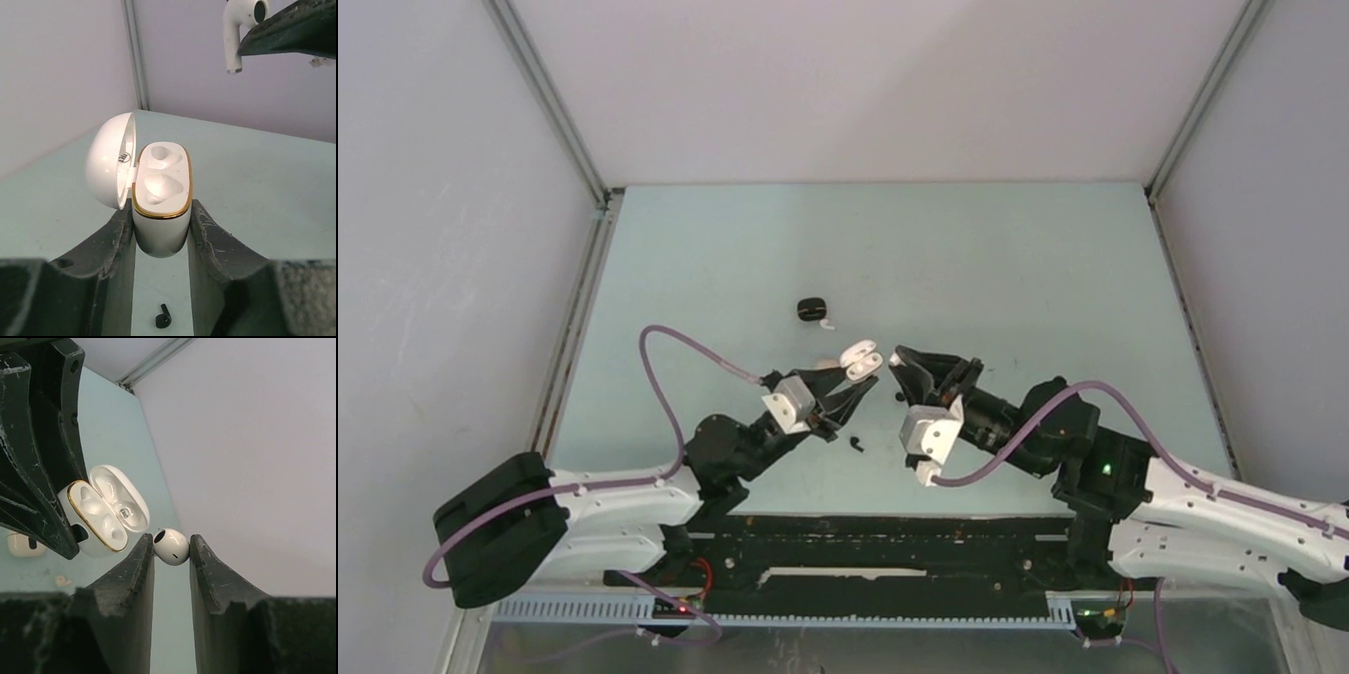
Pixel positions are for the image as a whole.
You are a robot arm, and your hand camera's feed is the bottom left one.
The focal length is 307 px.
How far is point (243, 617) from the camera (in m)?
0.045
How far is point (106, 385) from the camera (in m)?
0.813
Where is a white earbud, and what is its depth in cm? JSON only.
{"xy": [170, 545], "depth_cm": 13.6}
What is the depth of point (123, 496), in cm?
20.2
